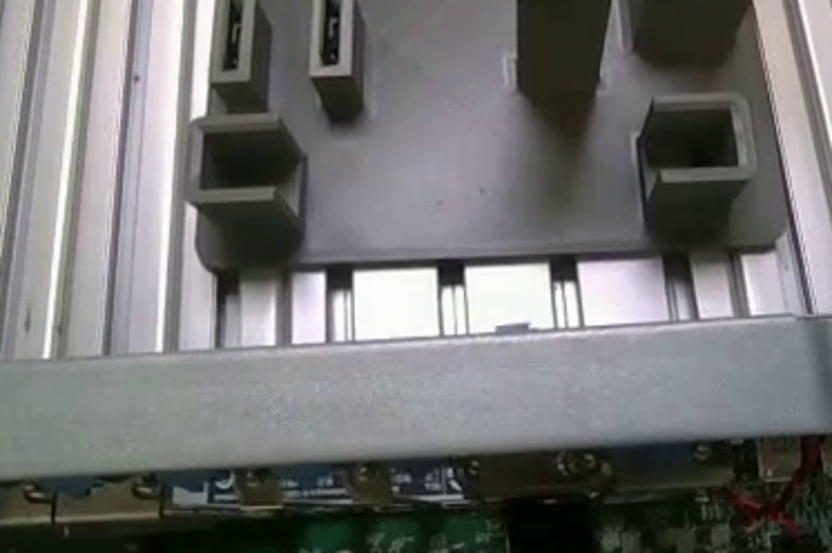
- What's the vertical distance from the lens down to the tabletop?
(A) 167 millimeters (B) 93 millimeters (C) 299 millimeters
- C
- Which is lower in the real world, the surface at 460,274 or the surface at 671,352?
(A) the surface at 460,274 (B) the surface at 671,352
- A
